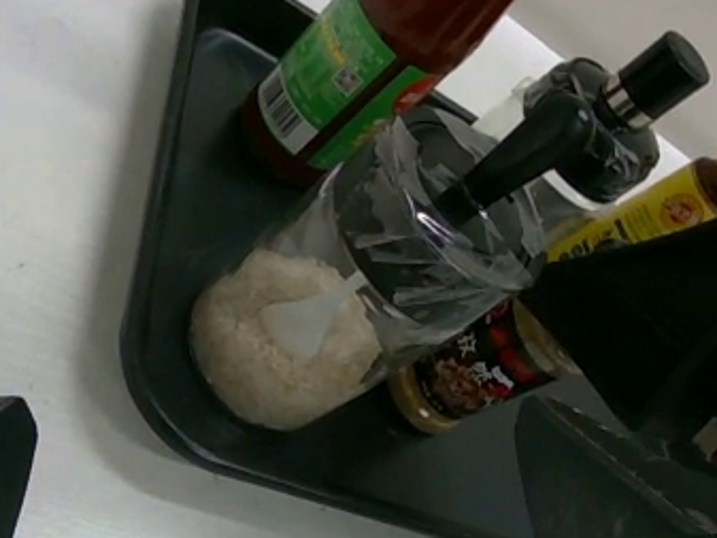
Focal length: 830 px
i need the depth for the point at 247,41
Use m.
0.395 metres
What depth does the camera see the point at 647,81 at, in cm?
32.3 centimetres
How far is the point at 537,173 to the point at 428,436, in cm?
15.3 centimetres
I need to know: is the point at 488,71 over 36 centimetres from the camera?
Yes
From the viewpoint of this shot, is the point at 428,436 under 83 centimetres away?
Yes
